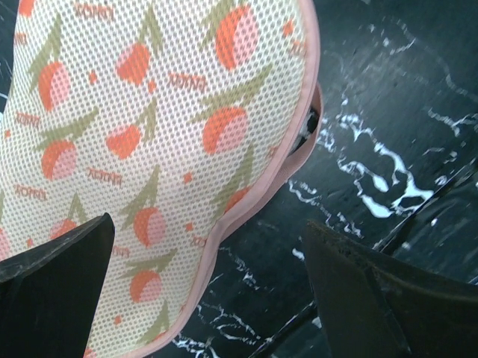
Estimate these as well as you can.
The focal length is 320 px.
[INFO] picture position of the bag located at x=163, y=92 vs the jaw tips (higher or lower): higher
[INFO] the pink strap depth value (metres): 0.23
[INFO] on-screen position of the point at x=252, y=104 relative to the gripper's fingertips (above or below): above
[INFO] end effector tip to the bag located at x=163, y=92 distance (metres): 0.08
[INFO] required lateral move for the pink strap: right
